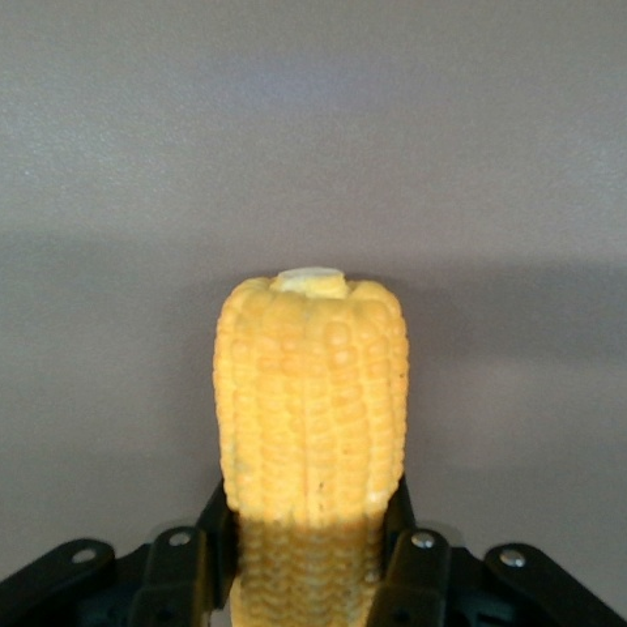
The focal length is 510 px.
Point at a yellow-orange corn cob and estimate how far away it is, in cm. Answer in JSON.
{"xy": [311, 352], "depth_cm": 11.4}
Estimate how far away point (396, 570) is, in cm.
10.4
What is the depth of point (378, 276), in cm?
15.4
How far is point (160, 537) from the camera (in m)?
0.117
